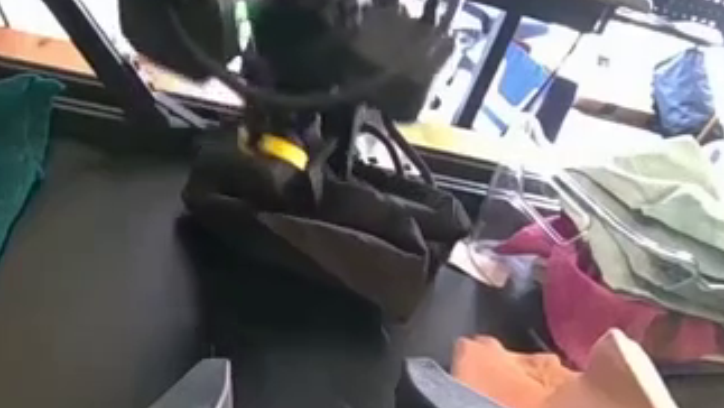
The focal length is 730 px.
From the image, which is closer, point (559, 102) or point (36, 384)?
point (36, 384)

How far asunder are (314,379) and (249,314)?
5.8 centimetres

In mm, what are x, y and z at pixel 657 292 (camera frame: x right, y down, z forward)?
(180, 56, 475)

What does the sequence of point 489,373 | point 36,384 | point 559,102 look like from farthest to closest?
point 559,102 > point 489,373 > point 36,384

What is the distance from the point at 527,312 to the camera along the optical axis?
0.526m

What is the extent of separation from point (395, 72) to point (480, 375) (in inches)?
6.86

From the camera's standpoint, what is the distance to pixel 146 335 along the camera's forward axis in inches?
14.82

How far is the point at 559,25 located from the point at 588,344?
62.5cm

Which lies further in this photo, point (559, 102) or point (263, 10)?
point (559, 102)

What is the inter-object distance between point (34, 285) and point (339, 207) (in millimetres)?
188

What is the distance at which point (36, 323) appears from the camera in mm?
353

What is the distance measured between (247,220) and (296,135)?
62 mm

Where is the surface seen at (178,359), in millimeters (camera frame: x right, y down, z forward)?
(-96, 82, 368)

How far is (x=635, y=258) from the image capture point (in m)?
0.475

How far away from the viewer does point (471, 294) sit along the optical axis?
0.524 metres

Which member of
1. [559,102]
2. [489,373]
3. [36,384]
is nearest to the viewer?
[36,384]

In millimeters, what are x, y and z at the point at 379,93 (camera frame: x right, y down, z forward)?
(8, -58, 398)

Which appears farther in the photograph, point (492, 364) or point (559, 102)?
point (559, 102)

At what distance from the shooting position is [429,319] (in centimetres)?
48.2

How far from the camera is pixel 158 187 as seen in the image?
50.8 cm

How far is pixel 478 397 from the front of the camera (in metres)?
0.091

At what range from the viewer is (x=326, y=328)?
43.5 cm

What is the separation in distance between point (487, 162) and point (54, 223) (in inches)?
15.74
